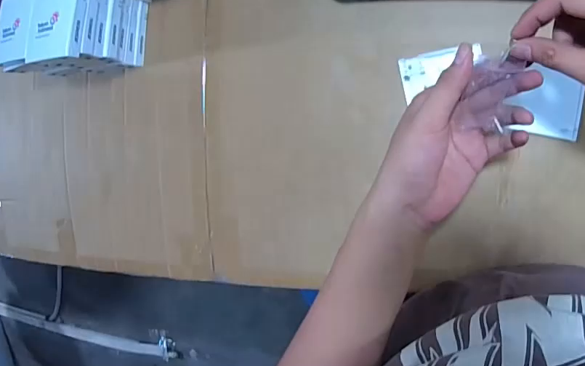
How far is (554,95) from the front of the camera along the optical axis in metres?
0.395

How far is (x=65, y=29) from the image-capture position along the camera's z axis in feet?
1.408

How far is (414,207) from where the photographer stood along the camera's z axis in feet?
1.096

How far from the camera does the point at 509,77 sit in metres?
0.306

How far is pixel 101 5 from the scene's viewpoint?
0.469m

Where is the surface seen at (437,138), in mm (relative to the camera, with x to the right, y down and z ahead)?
(105, -33, 313)

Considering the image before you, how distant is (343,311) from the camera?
35.9cm

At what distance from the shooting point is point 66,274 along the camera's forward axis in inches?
65.03

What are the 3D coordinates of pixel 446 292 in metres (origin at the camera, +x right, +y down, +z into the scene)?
(0.136, 0.099, 0.378)

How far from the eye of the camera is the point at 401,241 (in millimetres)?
345

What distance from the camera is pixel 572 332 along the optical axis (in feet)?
0.864
